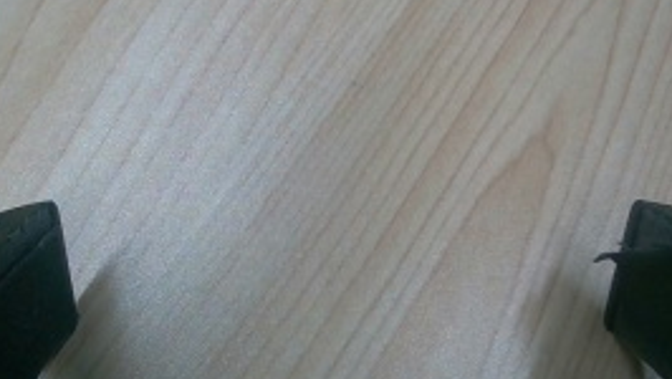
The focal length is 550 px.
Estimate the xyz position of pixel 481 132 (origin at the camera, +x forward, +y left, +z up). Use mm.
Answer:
(115, -29, 11)

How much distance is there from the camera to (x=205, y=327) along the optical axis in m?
0.093

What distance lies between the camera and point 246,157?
4.26 inches

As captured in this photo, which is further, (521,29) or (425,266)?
(521,29)

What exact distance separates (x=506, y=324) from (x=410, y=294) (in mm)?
18

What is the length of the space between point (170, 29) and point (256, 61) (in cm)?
2.1

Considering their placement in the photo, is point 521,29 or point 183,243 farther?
point 521,29

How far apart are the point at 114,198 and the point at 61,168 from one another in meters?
0.013

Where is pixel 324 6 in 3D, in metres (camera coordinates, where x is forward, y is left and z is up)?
(0.128, 0.003, 0.041)

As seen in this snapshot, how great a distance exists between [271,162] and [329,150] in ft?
0.039

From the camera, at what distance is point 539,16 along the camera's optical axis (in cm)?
13.0

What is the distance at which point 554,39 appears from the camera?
127 mm

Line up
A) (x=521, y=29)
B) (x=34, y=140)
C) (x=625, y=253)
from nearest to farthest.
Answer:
1. (x=625, y=253)
2. (x=34, y=140)
3. (x=521, y=29)

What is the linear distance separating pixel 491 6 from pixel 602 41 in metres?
0.025

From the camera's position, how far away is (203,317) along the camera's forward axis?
94 mm

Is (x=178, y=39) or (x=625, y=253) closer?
(x=625, y=253)

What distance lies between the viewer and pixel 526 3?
13.2cm

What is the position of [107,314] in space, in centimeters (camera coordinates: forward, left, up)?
(9.3, 4.0, -2.2)

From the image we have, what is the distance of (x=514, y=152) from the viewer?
0.113m

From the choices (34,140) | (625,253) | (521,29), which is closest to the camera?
(625,253)

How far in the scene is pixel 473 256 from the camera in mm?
103

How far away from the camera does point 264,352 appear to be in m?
0.092

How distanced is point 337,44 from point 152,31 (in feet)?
0.134
